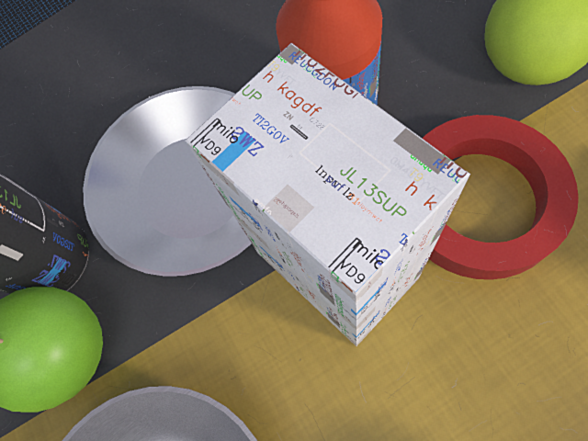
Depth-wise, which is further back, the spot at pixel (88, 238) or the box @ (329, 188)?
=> The spot at pixel (88, 238).
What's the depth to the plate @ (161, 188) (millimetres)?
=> Approximately 387 mm.
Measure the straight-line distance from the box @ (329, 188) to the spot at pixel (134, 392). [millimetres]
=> Approximately 191 mm.
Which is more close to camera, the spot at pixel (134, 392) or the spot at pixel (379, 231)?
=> The spot at pixel (379, 231).
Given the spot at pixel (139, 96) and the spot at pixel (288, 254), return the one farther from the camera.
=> The spot at pixel (139, 96).
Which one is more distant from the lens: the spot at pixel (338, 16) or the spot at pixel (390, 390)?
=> The spot at pixel (390, 390).
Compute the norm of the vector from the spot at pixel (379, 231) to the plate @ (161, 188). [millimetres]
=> Approximately 245 mm.
